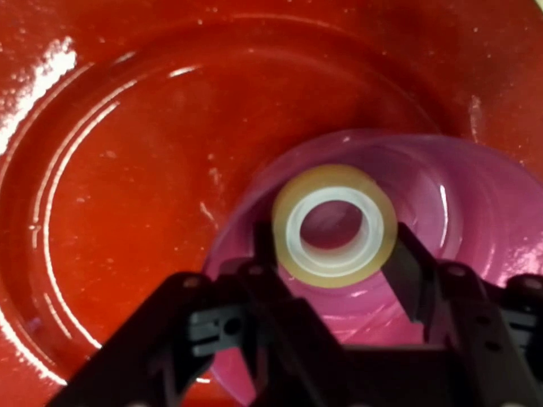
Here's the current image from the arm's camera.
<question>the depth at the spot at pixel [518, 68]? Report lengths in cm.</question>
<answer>15.4cm.</answer>
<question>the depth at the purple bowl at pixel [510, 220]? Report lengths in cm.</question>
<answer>16.6cm.</answer>
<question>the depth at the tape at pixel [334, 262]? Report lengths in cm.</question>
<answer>16.1cm.</answer>
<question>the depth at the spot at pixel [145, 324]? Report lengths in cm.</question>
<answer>9.8cm.</answer>
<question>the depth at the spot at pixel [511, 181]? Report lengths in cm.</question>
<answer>15.9cm.</answer>
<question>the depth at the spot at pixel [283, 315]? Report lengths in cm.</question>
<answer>9.6cm.</answer>
